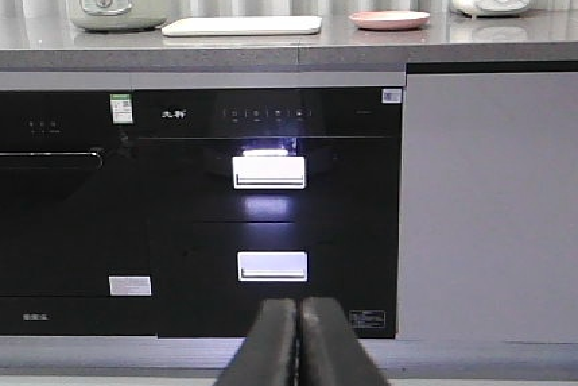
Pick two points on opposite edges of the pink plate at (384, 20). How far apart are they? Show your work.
Physical size ≈ 17.7 cm
Edge pixels: (352, 20), (427, 20)
Apparent size = 427 - 352 = 75 px
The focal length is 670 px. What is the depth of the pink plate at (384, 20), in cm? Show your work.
Distance = focal length * physical size / apparent size = 670 * 17.7 / 75 = 158.1 cm
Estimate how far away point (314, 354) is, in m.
0.096
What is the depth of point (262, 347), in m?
0.097
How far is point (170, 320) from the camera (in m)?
1.656
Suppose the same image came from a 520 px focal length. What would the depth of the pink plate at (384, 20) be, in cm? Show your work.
Distance = focal length * physical size / apparent size = 520 * 17.7 / 75 = 122.7 cm
